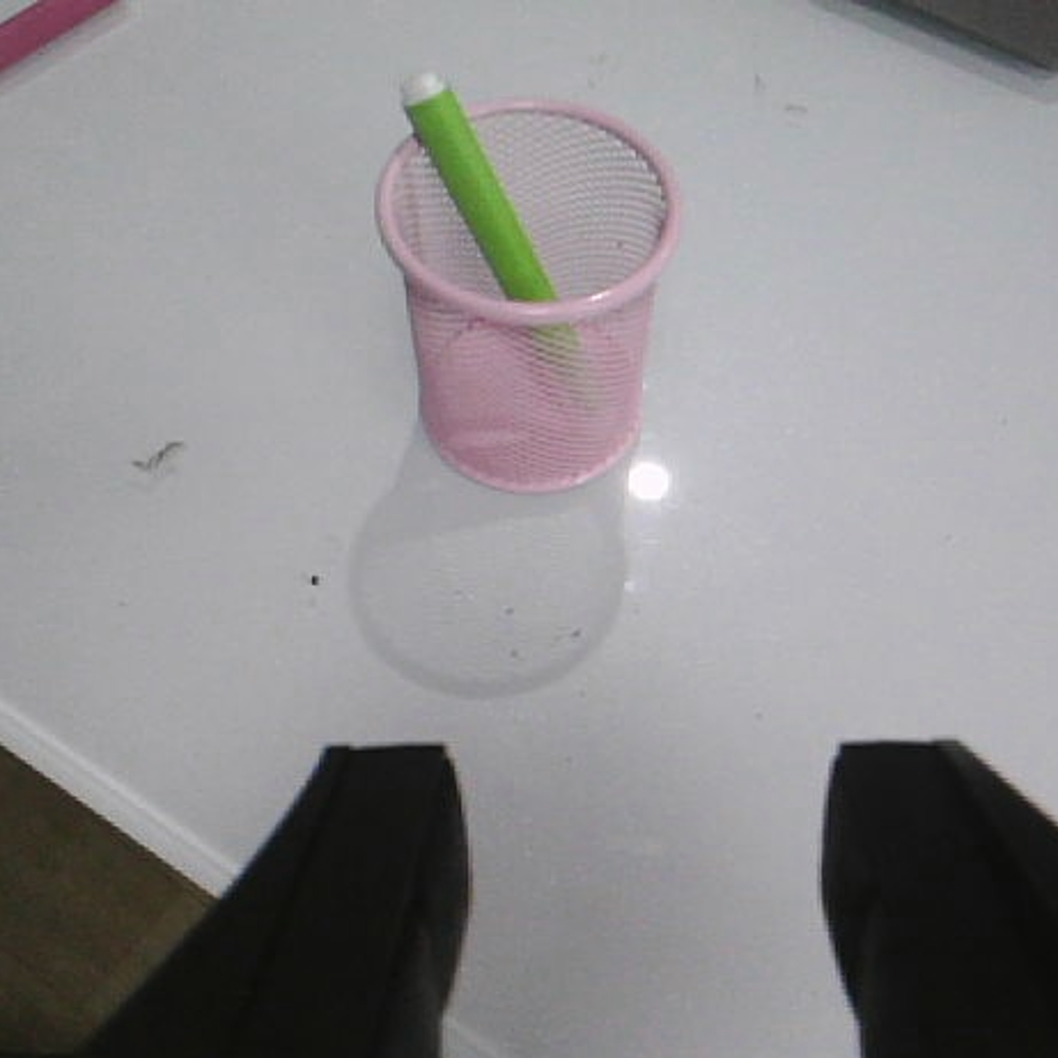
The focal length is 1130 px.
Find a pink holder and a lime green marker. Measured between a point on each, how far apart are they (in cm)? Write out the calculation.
Pink holder: at (529, 384), depth: about 34.4 cm
Lime green marker: at (437, 115), depth: about 32.3 cm
Offset across the image: about 7.8 cm
Depth offset = 34.4 - 32.3 = 2.1 cm
Straight-line distance = sqrt(offset across the image^2 + depth offset^2) = sqrt(7.8^2 + 2.1^2) = 8.1 cm
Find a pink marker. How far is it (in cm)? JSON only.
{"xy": [14, 40], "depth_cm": 48.1}
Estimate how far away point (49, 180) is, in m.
0.455
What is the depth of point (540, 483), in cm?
39.2
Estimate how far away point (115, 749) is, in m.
0.341
